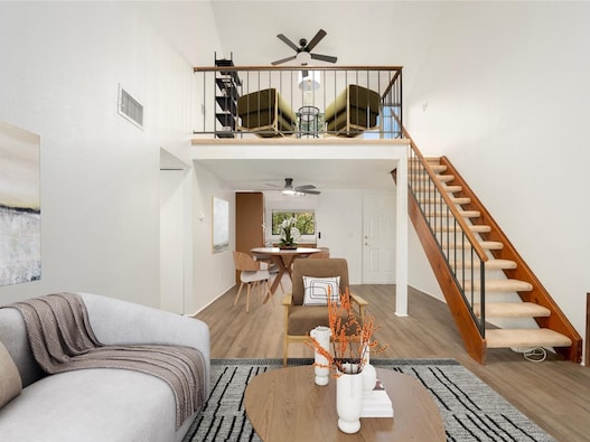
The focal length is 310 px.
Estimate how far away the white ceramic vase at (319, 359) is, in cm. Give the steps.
Edge pixels: (320, 326), (320, 385)
Real span ≈ 30.3 cm
Span in pixels = 385 - 326 = 59 px
Depth = focal length · real span / span in pixels = 310 · 30.3 / 59 = 159.2 cm
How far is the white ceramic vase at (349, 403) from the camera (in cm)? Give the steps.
Edge pixels: (349, 373), (349, 434)
Real span ≈ 22.6 cm
Span in pixels = 434 - 373 = 61 px
Depth = focal length · real span / span in pixels = 310 · 22.6 / 61 = 114.9 cm
